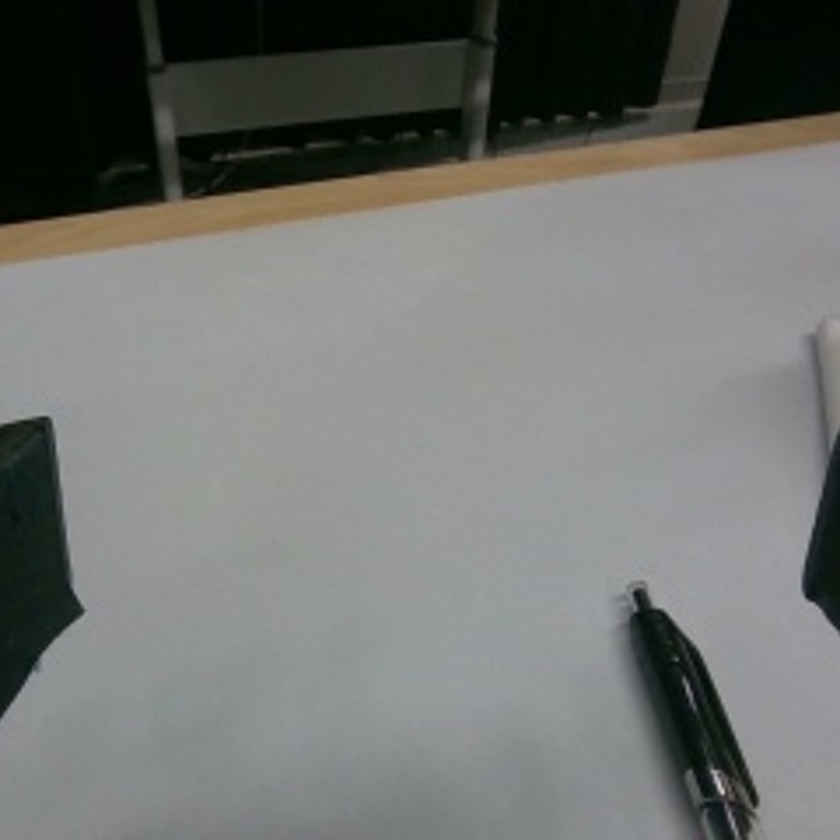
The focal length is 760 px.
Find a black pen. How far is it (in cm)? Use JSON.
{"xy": [715, 778], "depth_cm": 16.6}
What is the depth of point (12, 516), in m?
0.079
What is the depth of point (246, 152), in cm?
217.2
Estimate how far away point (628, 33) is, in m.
2.488
